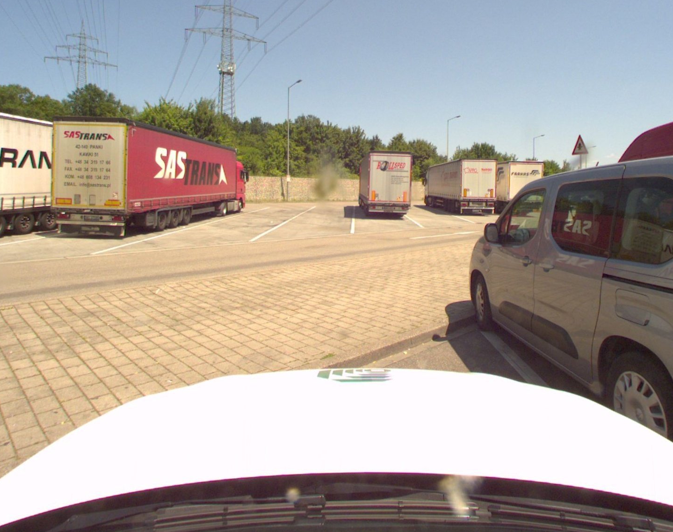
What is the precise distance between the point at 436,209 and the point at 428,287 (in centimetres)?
3261

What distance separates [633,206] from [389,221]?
74.7ft

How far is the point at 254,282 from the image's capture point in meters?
7.46

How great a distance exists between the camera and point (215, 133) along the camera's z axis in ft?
146

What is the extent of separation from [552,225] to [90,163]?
15.4 metres

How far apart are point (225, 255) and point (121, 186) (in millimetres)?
5536

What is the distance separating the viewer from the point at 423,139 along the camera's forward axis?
7241 centimetres

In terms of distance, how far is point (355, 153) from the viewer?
2339 inches

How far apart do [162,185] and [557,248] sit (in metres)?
17.0

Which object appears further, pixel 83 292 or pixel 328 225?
pixel 328 225

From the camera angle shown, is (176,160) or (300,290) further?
(176,160)

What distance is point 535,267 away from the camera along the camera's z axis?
12.2 feet

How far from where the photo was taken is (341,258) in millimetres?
10827

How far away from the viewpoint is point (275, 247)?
1390cm

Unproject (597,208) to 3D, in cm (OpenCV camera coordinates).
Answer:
(177, -38, 300)

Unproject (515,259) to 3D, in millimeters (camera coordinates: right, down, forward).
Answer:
(1661, -71, 4206)

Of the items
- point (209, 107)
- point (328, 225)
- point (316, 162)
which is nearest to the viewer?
point (328, 225)

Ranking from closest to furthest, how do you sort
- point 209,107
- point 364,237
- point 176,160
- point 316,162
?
point 364,237 < point 176,160 < point 209,107 < point 316,162

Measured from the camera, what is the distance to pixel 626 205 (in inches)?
117

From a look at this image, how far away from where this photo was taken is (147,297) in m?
6.43

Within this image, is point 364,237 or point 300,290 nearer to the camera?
point 300,290

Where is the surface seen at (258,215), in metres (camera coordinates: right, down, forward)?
(-4.75, -3.05, 27.45)

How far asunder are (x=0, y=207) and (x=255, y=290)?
12.9 metres
